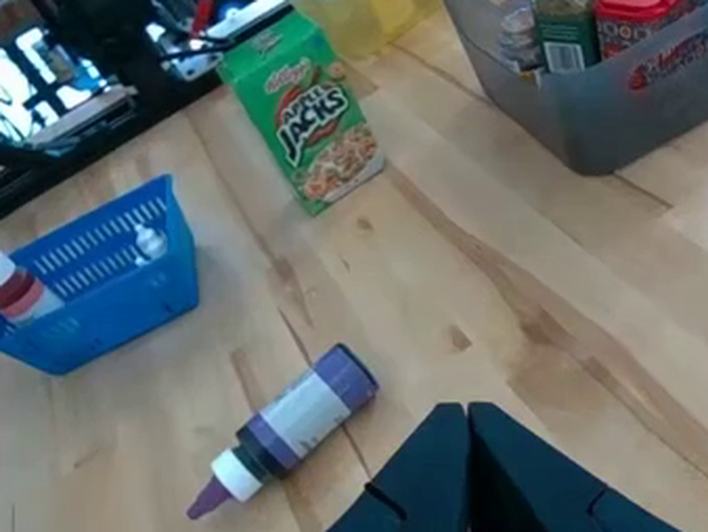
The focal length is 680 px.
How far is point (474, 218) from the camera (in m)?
0.455
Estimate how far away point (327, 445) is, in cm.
37.6
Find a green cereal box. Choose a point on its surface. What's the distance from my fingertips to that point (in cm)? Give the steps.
Where the fingertips would meet: pixel (483, 442), depth ≈ 10.9 cm
Green cereal box: pixel (302, 112), depth ≈ 47.2 cm
Ahead = object depth - fingertip depth = 47.2 - 10.9 = 36.3 cm
Right of the fingertips ≈ -9.1 cm
Down from the fingertips ≈ -16.9 cm
Total distance = √(ahead² + right² + down²) = √(36.3² + (-9.1)² + (-16.9)²) = 41.1 cm
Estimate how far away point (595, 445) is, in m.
0.321
